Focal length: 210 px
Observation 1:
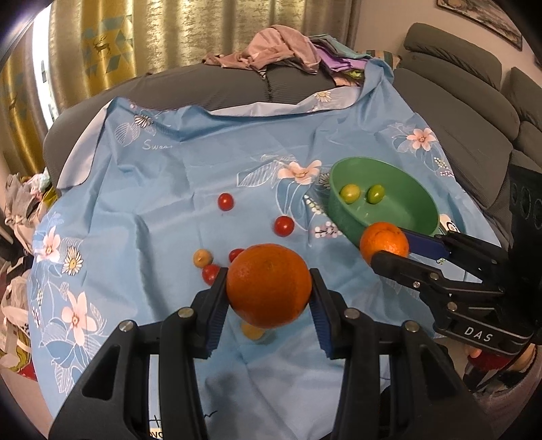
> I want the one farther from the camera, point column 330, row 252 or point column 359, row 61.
Point column 359, row 61
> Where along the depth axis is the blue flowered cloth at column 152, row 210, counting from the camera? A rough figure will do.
0.31 metres
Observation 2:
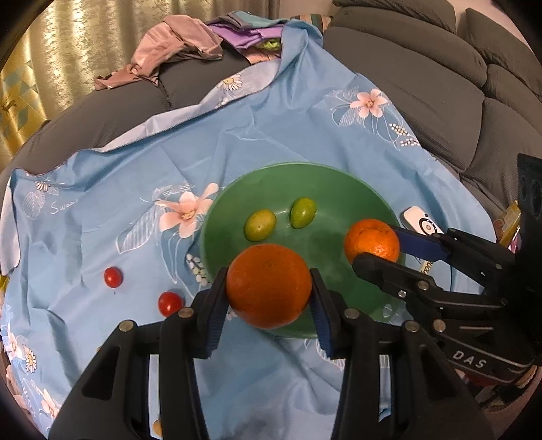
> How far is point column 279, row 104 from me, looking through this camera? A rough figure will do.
0.52 metres
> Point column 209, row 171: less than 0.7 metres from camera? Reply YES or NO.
YES
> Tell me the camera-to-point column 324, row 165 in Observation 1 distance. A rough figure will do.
0.45 metres
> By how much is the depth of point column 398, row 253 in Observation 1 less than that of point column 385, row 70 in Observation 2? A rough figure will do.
0.33 metres
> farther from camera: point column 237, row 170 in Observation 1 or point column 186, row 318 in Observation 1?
Point column 237, row 170 in Observation 1
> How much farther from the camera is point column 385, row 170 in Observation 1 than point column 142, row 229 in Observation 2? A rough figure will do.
0.10 metres
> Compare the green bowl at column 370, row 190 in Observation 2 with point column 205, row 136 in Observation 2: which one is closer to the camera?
The green bowl at column 370, row 190 in Observation 2
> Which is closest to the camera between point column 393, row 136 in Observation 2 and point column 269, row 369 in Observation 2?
Point column 269, row 369 in Observation 2
